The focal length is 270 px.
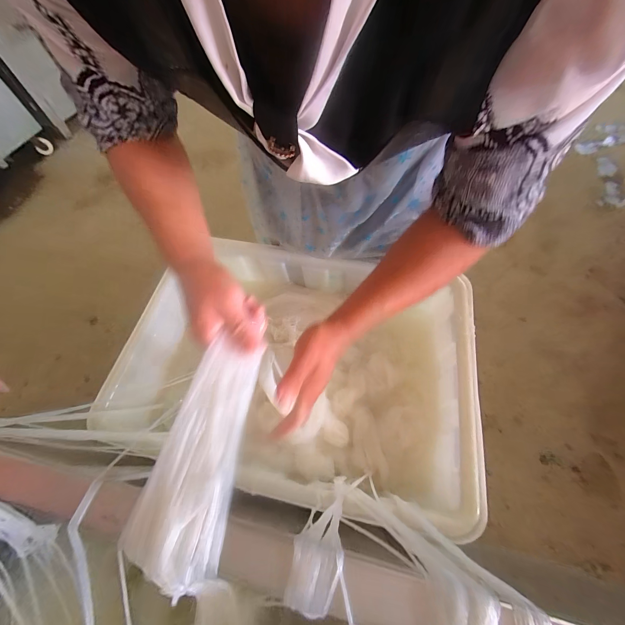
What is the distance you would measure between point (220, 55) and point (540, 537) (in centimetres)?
117.2

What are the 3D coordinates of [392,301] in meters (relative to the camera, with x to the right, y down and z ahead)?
(0.088, -0.012, 0.300)

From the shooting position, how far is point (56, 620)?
386 mm

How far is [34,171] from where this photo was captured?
188.5 centimetres

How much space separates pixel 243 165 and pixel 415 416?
0.631m

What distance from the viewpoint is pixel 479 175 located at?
0.765 feet

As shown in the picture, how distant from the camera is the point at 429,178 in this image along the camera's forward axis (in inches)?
18.18

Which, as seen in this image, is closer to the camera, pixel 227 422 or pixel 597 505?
pixel 227 422

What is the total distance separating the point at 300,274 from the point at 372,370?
30.6 centimetres

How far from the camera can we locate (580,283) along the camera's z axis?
48.36 inches

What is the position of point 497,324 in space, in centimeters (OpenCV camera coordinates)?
(82.9, 5.5, 122.4)

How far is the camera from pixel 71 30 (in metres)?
0.198

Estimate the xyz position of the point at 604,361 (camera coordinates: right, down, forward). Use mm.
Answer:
(1103, 185, 1031)

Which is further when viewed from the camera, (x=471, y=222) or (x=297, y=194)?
(x=297, y=194)

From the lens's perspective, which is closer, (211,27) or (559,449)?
(211,27)

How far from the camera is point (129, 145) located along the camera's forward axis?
28.6 cm

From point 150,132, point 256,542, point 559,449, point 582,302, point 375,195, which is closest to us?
point 256,542

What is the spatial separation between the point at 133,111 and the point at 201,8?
0.583 feet

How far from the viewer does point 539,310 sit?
3.902ft

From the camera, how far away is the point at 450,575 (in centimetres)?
18.8

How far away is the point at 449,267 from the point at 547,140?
0.126m

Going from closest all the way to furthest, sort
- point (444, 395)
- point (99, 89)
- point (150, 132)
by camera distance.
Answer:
point (99, 89) < point (150, 132) < point (444, 395)

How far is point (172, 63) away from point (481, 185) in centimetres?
26.9
